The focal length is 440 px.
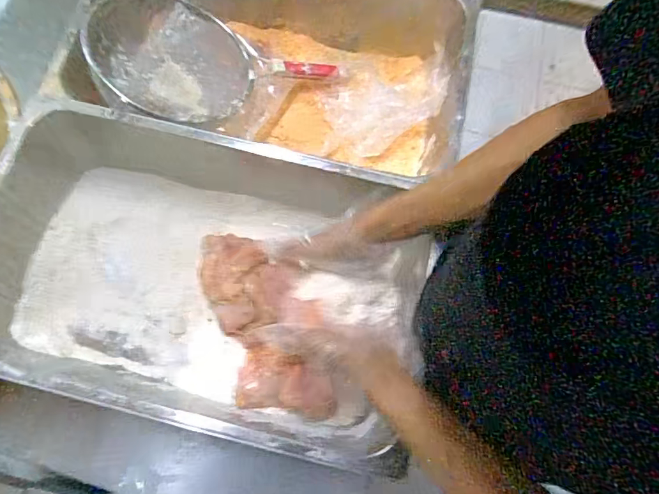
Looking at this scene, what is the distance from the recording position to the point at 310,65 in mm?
711

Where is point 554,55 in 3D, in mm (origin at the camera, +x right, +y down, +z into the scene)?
(868, -745, 1823)

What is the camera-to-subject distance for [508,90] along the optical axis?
6.083 feet

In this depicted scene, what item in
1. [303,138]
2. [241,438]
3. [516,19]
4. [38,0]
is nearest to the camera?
[241,438]

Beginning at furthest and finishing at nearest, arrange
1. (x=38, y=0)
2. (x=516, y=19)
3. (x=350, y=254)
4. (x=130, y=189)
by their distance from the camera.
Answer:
(x=516, y=19)
(x=38, y=0)
(x=130, y=189)
(x=350, y=254)

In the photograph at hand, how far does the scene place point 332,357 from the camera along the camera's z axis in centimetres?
43.6

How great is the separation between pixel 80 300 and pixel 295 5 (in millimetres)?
558

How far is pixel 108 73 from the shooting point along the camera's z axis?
61.5 centimetres

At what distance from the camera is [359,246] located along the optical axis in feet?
1.643

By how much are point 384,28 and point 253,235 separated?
0.408 meters

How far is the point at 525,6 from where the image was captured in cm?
183.0

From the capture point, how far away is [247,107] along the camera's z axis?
66.7 centimetres

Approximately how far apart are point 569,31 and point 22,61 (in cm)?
185.9

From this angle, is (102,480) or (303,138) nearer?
(102,480)

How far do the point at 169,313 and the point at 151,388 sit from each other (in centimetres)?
12.5

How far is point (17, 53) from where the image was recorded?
90.8 centimetres

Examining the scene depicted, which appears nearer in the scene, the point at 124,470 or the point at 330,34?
the point at 124,470

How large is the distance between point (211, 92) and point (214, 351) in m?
0.393

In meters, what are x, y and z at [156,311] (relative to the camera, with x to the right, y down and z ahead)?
(-0.247, 0.093, 0.609)

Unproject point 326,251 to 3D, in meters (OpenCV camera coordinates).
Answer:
(-0.005, 0.006, 0.507)

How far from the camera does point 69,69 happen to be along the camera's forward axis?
1.777ft

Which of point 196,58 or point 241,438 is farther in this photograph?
point 196,58

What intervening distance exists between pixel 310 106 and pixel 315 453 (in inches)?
20.67
